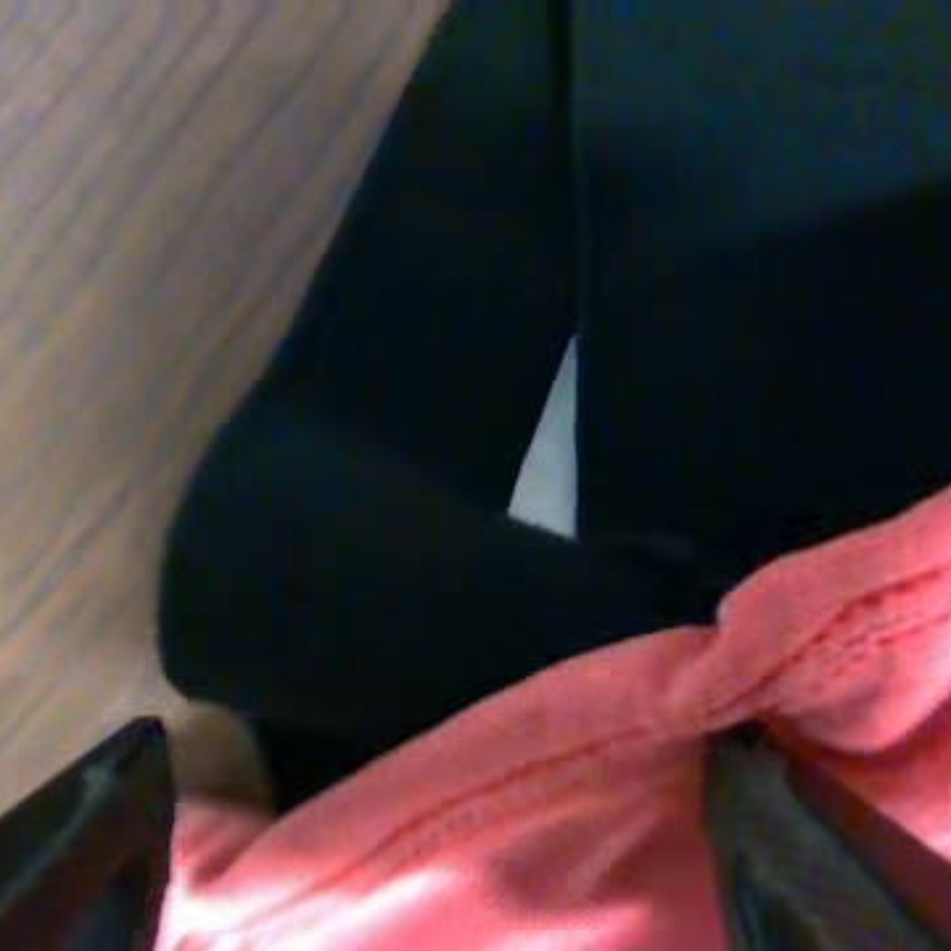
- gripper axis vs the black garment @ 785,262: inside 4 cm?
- No.
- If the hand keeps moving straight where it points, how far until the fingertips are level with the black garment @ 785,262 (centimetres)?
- About 4 cm.
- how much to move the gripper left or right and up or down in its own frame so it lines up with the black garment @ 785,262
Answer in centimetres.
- 5 cm to the right / 5 cm up.
